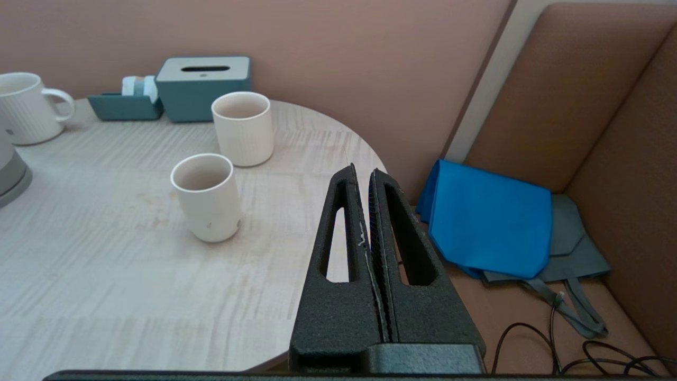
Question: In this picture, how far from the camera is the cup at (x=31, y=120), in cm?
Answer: Roughly 58.3cm from the viewpoint.

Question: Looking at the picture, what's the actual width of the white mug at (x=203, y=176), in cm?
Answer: 6.8cm wide.

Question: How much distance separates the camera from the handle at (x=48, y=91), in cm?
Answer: Approximately 58.9cm.

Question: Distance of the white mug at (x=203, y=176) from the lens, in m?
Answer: It's 0.447m away.

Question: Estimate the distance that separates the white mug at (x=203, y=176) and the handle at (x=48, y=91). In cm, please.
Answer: Straight line: 39.3cm.

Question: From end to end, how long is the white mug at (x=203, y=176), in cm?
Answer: I'd put the white mug at (x=203, y=176) at 11.6cm.

